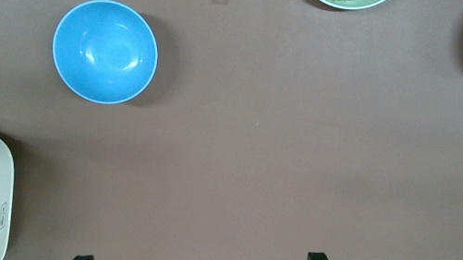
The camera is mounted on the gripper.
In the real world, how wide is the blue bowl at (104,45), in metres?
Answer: 0.136 metres.
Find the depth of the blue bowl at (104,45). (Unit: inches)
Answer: 20.1 inches.
